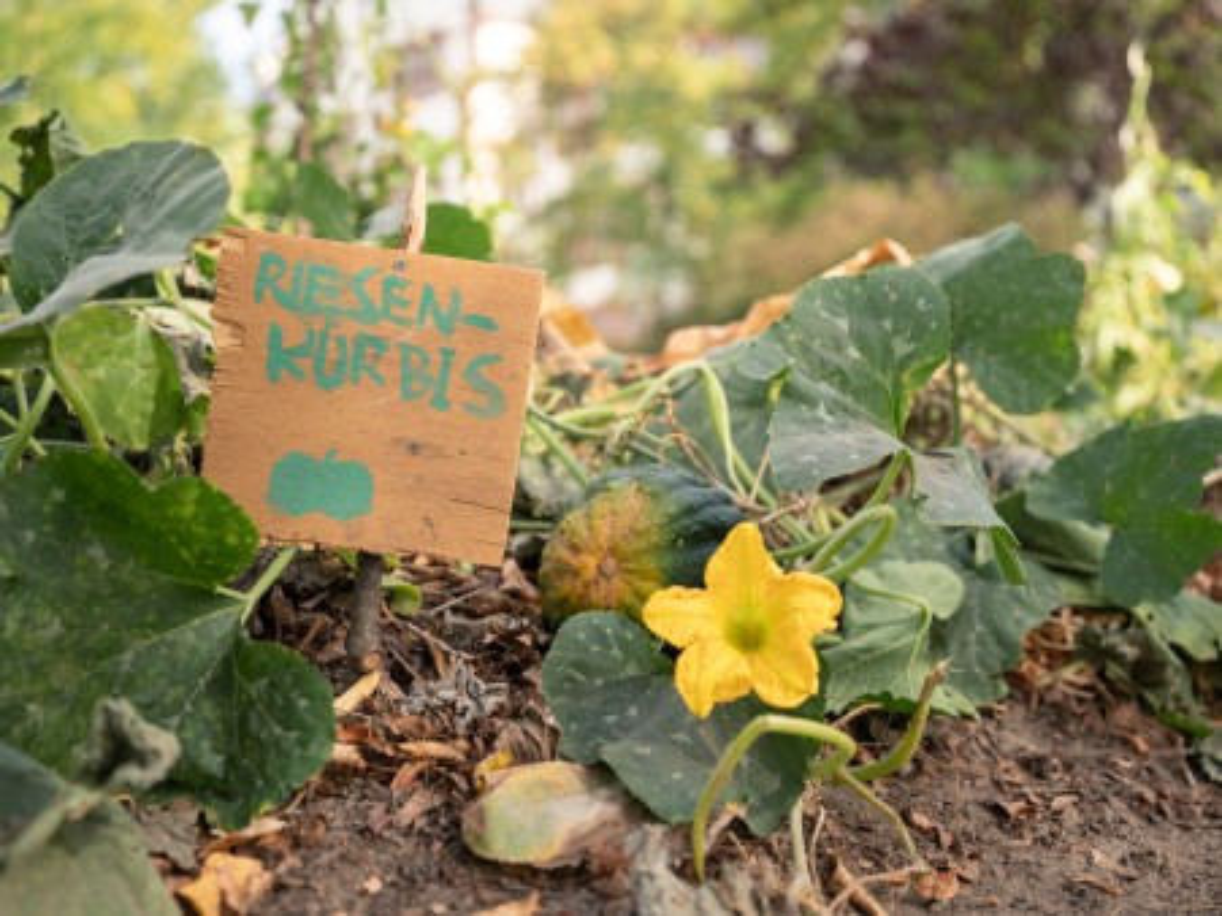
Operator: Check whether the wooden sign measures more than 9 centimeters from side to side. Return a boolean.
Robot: true
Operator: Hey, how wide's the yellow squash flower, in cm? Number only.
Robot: 11
